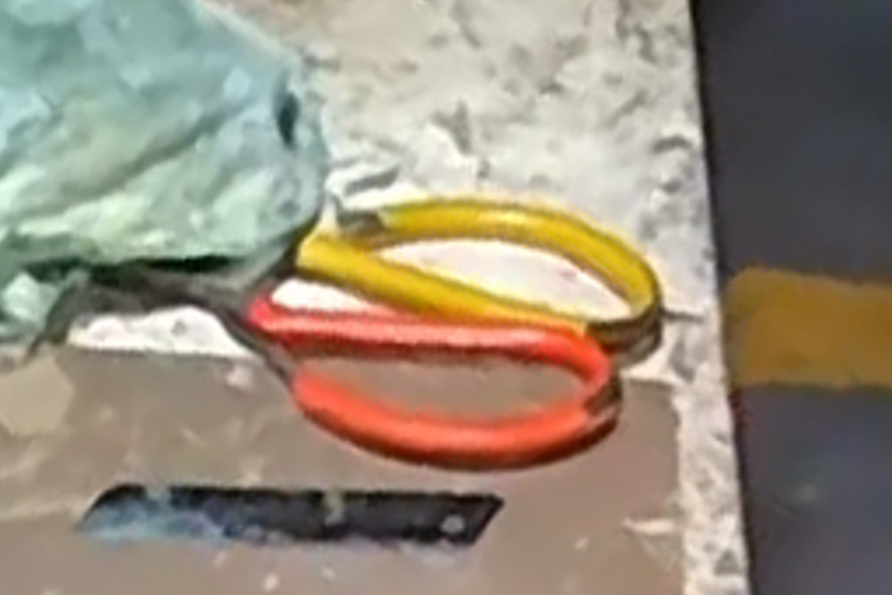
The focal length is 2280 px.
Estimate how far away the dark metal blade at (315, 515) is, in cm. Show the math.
Edge pixels: (84, 513), (492, 521)
True size ≈ 10.0 cm
Size in the image = √((492 - 84)² + (521 - 513)²) = 408 px
Depth = focal length · true size / size in the image = 2280 · 10.0 / 408 = 55.9 cm
